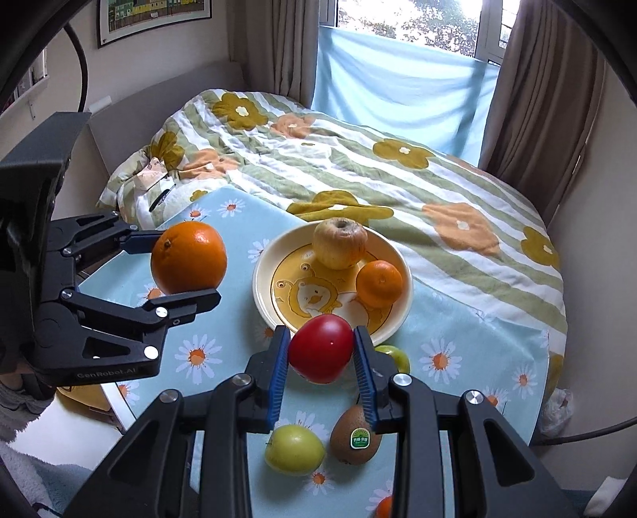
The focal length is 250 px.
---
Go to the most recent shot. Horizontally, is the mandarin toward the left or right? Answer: left
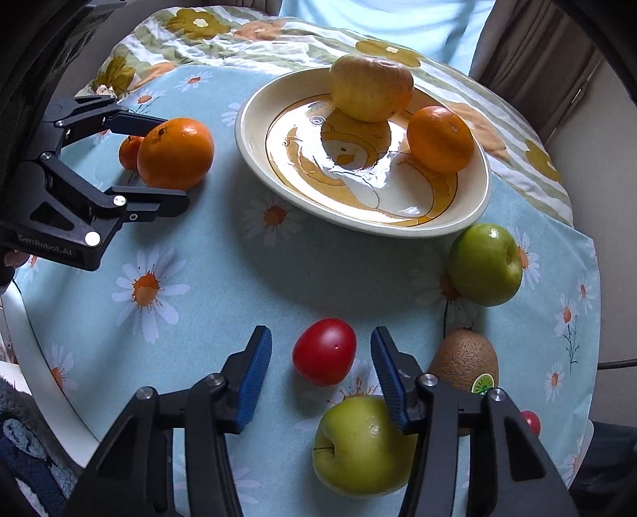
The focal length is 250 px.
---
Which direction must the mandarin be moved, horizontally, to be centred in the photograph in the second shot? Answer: left
